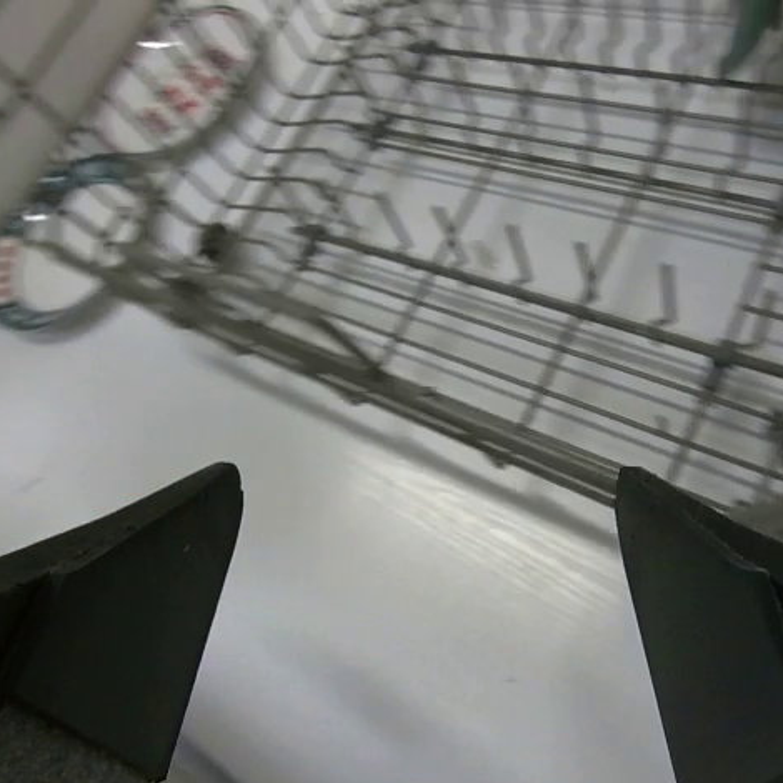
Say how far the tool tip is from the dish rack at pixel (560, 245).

I estimate 0.335 meters.

